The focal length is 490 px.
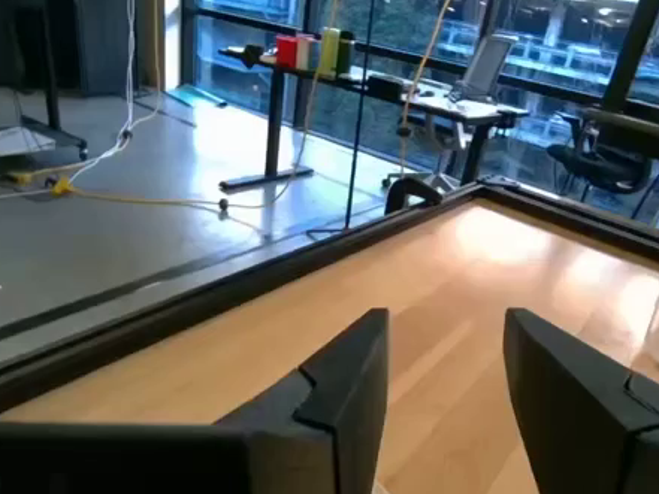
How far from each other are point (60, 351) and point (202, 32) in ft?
14.470

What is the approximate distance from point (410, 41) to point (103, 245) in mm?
2267

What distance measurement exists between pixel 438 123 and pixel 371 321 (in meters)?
2.572

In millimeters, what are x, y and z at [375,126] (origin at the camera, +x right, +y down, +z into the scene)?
(338, -866, 3443)

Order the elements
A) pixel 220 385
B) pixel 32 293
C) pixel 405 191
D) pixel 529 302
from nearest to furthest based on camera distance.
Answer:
pixel 220 385 → pixel 529 302 → pixel 405 191 → pixel 32 293

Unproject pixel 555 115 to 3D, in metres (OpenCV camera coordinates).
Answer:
(1.365, -0.798, 2.777)

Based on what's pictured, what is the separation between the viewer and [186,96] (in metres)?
4.661

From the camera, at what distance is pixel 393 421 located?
0.321 meters

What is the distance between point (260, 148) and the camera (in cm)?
359.6

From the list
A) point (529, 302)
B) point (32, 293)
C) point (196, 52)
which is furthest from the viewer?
point (196, 52)

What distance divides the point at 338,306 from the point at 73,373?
0.205m

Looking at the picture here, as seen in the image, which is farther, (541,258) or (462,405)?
(541,258)

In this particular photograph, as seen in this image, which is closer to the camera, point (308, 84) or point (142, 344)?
point (142, 344)

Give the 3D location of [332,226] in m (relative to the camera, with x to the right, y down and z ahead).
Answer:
(0.023, -0.113, 2.621)

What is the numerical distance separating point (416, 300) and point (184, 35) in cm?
445.9

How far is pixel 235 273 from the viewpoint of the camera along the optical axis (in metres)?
0.441

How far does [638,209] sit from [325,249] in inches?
88.57

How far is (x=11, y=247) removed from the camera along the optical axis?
2055mm

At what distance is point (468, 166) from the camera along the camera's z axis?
2.332 metres

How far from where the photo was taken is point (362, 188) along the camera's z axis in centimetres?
315.2

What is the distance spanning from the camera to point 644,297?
0.534 m

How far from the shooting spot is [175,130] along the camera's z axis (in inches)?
146.08

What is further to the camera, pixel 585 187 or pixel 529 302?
pixel 585 187
